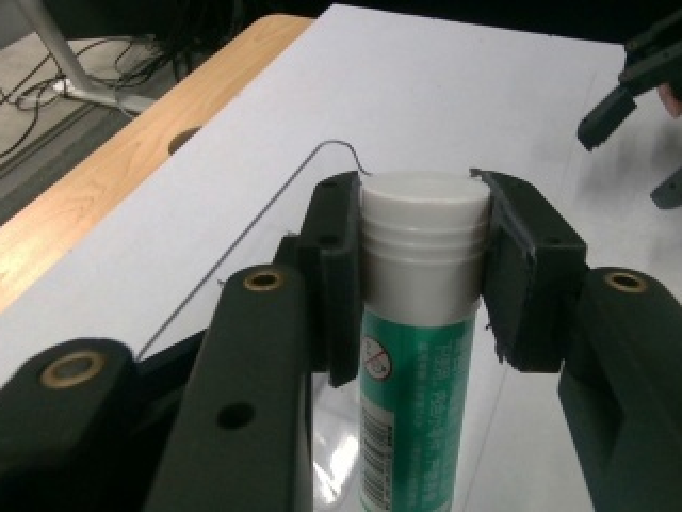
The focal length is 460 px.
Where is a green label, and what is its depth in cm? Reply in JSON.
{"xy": [414, 357], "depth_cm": 9.3}
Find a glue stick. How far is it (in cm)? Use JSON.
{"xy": [423, 208], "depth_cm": 8.5}
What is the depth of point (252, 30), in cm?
56.1
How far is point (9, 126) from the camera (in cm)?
151.5
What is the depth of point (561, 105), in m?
0.397
